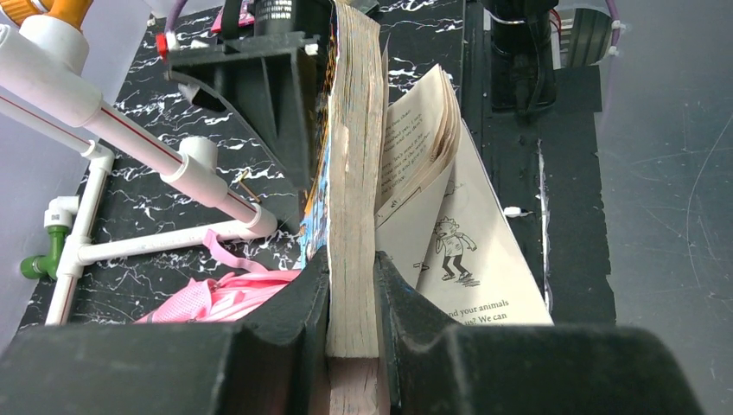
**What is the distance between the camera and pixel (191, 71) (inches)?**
~9.5 in

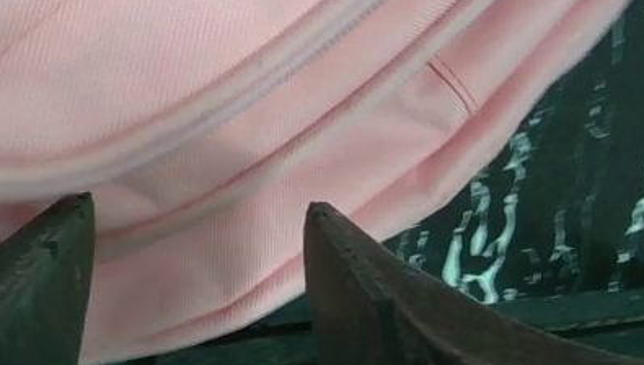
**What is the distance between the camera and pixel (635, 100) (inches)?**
~16.3 in

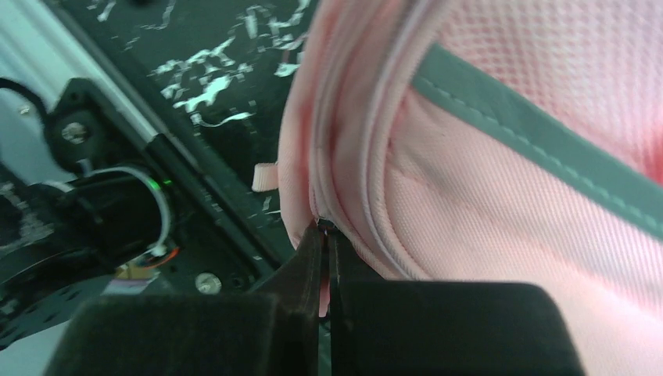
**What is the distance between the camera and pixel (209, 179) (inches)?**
~9.5 in

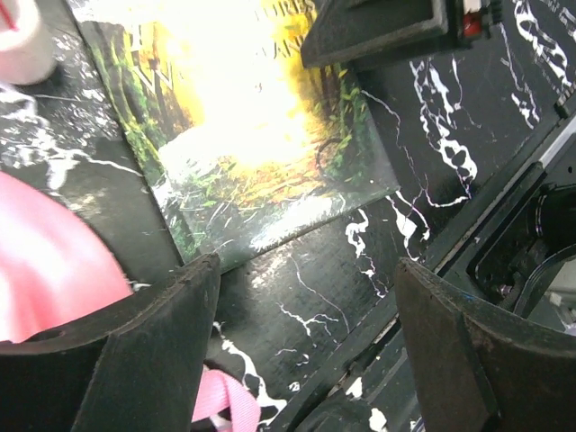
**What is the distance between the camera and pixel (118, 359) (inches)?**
~3.0 in

